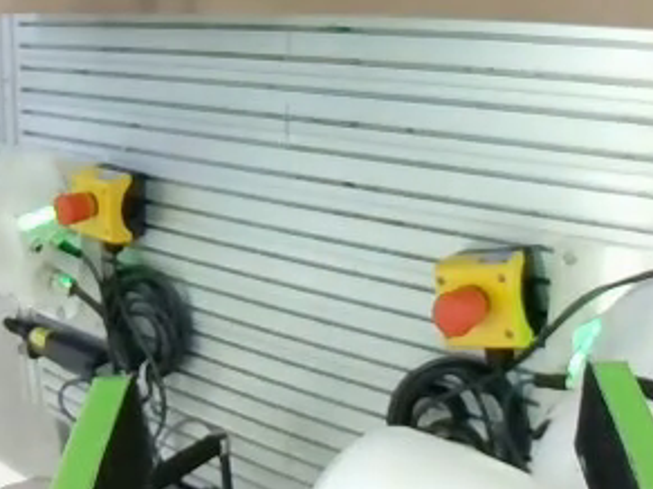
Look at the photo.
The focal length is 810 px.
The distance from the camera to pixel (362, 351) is 0.836m.
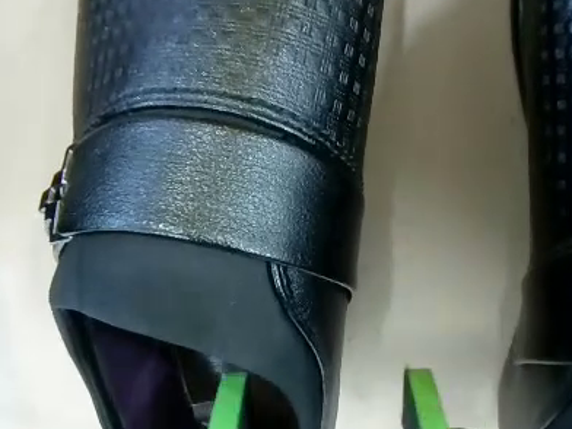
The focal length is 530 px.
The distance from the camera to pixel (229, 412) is 0.119m.
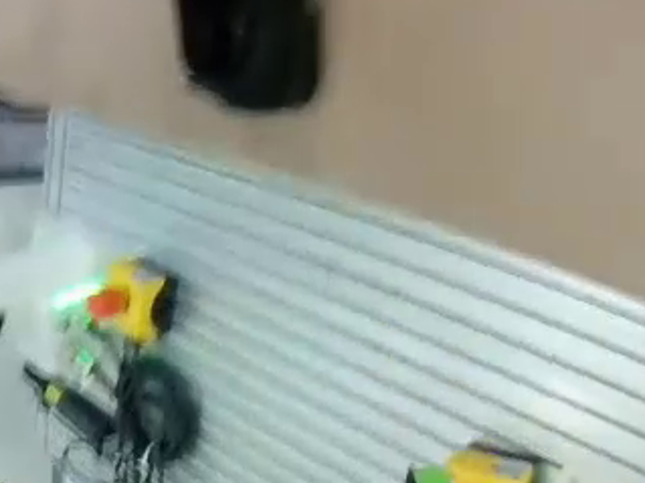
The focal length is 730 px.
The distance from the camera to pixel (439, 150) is 0.511m.
